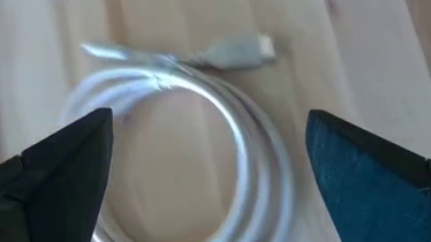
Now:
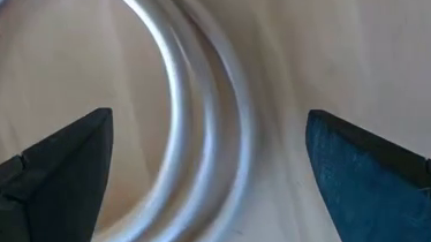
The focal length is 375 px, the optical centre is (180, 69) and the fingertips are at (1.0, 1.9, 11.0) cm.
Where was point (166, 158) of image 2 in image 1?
[236, 199]
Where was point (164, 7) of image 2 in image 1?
[235, 106]
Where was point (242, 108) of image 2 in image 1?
[285, 172]
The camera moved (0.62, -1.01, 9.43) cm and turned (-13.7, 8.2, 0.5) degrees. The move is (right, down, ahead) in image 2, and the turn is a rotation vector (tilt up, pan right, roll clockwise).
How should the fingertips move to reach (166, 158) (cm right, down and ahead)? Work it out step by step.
In image 1: (236, 199)
Lens distortion: small
Corrected for the turn = (236, 199) rotated by (13.7, -8.2, -0.5) degrees = (181, 103)
Parallax in y = 103 - 158 = -55 px
Pixels from centre = 103 - 69 = 34 px
Depth = (focal length * move down - pixels from centre * move ahead) / parallax = (375 * (-1.01) - 34 * 9.43) / (-55) = (-378.75 - 320.62) / (-55) = -699.37 / (-55) = 12.7 cm
Right of the camera = (x - centre x) * depth / focal length = (166 - 180) * 12.7 / 375 = -0.5 cm
Down from the camera = (y - centre y) * depth / focal length = (158 - 69) * 12.7 / 375 = 3.0 cm
Offset = (right, down, depth) - fingertips = (-0.5, 3.0, 12.7) - (1.0, 1.9, 11.0) = (-1.5, 1.1, 1.7) cm
Between the fingers? maybe
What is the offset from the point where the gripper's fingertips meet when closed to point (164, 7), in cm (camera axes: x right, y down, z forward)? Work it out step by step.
In image 1: (235, 106)
Lens distortion: small
Corrected for the turn = (235, 106) rotated by (13.7, -8.2, -0.5) degrees = (181, 16)
Parallax in x = 181 - 164 = 17 px
Pixels from centre = 181 - 180 = 1 px
Depth = (focal length * move right - pixels from centre * move ahead) / parallax = (375 * 0.62 - 1 * 9.43) / 17 = (232.5 - 9.43) / 17 = 223.07 / 17 = 13.1 cm
Right of the camera = (x - centre x) * depth / focal length = (164 - 180) * 13.1 / 375 = -0.6 cm
Down from the camera = (y - centre y) * depth / focal length = (7 - 69) * 13.1 / 375 = -2.2 cm
Offset = (right, down, depth) - fingertips = (-0.6, -2.2, 13.1) - (1.0, 1.9, 11.0) = (-1.6, -4.1, 2.1) cm
Between the fingers? no
